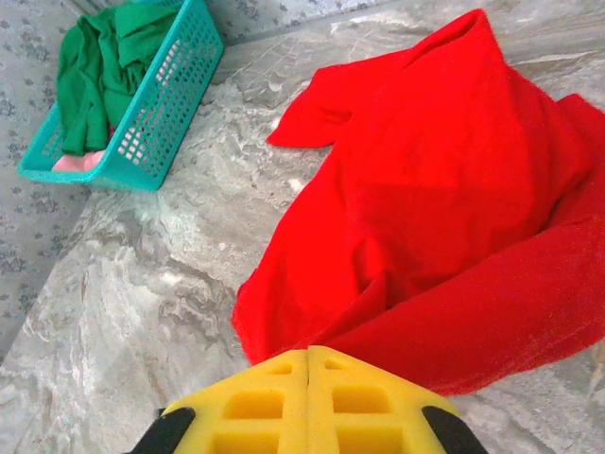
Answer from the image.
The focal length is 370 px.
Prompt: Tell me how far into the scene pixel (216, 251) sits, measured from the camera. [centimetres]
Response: 43.5 centimetres or so.

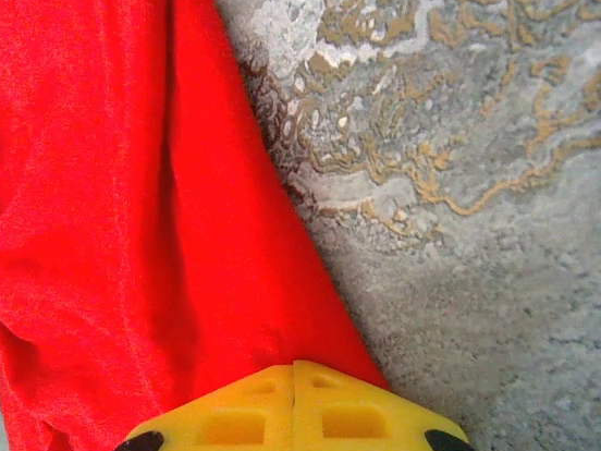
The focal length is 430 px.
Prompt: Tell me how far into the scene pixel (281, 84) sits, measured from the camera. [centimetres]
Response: 8.8 centimetres or so.

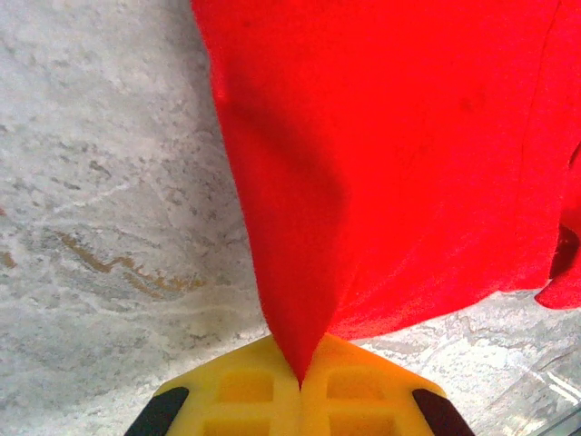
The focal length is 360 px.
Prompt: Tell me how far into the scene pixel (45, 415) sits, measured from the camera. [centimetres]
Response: 8.3 centimetres or so.

